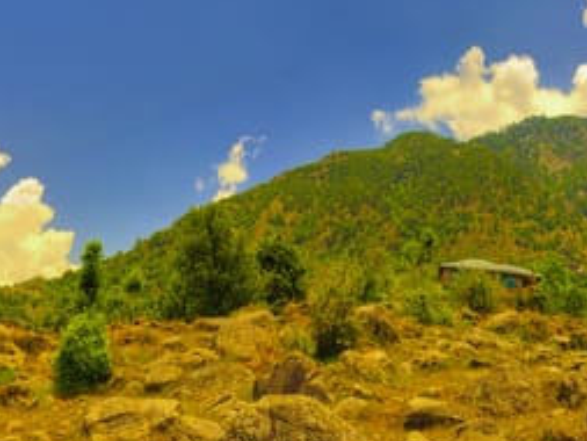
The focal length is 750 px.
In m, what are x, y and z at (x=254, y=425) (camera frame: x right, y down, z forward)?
(-0.86, 4.57, 16.52)

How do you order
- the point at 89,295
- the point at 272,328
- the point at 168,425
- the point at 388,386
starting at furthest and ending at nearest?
the point at 89,295
the point at 272,328
the point at 388,386
the point at 168,425

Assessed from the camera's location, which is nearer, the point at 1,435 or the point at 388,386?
the point at 1,435

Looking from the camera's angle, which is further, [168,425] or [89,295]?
[89,295]

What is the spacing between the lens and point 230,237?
49.1m

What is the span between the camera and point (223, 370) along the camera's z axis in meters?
26.1

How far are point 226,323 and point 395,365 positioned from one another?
9.83 meters

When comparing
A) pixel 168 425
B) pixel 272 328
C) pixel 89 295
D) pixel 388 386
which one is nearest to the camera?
pixel 168 425

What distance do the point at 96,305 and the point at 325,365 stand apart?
97.7 ft

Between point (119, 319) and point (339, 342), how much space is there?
25.5m

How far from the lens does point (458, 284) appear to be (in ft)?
180

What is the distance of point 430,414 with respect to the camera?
65.7ft

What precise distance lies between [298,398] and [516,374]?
29.9 ft

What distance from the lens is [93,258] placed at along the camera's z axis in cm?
5527

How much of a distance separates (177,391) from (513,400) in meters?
10.9

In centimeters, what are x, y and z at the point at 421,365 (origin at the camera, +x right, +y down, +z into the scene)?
(490, 558, 2842)

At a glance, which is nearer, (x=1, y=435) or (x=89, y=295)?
(x=1, y=435)

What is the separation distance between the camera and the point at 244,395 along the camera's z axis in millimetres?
23918

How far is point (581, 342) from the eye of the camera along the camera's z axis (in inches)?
1508

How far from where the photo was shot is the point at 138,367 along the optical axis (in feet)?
95.4

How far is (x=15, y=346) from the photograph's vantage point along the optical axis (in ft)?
106

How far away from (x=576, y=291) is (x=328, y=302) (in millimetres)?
34350

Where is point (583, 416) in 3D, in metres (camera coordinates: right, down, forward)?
(7.76, 5.26, 19.72)
